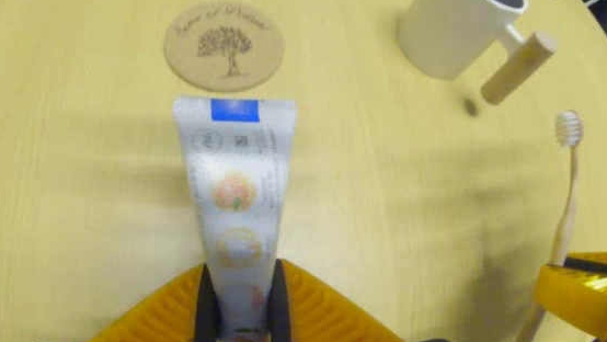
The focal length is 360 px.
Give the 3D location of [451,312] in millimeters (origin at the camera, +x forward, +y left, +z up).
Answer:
(234, -117, -127)

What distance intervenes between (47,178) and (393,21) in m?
0.351

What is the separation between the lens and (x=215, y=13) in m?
0.267

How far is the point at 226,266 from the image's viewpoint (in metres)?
0.111

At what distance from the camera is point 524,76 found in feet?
0.804

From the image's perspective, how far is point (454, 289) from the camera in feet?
0.793

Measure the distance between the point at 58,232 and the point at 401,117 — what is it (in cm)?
27.5

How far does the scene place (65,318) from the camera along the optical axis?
16.5 centimetres

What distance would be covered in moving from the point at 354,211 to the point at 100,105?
0.201m

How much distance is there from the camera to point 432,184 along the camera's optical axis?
0.269 m

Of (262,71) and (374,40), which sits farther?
(374,40)

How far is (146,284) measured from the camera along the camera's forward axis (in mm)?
189

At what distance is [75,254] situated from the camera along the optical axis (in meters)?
0.183

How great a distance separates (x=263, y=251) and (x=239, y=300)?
27mm

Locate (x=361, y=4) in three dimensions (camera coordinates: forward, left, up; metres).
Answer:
(0.320, -0.065, 0.188)

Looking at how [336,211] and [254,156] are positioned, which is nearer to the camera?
[254,156]

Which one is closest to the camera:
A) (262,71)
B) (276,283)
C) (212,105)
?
(212,105)
